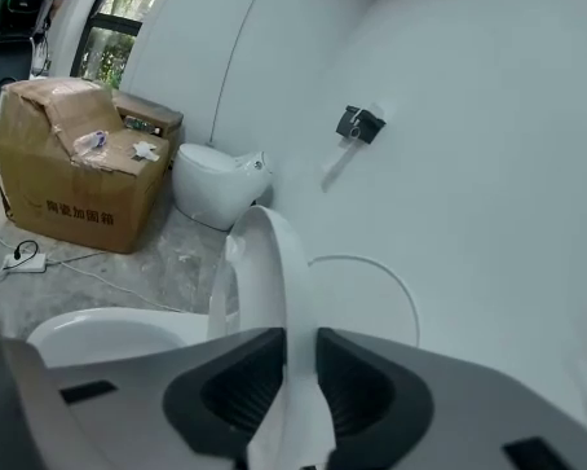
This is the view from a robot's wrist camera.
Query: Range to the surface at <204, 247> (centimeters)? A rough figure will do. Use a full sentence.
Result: In camera coordinates, the surface at <204, 247> has a depth of 121 cm.
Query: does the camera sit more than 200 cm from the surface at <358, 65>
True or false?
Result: false
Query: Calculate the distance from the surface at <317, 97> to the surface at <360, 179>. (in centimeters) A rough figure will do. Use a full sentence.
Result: Going straight from the surface at <317, 97> to the surface at <360, 179> covers 101 cm.
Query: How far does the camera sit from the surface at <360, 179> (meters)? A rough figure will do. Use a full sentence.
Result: The depth of the surface at <360, 179> is 0.74 m.
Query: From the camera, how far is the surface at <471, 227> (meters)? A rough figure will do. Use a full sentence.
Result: Looking through the camera, the surface at <471, 227> is about 0.37 m away.
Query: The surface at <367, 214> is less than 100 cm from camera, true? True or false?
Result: true
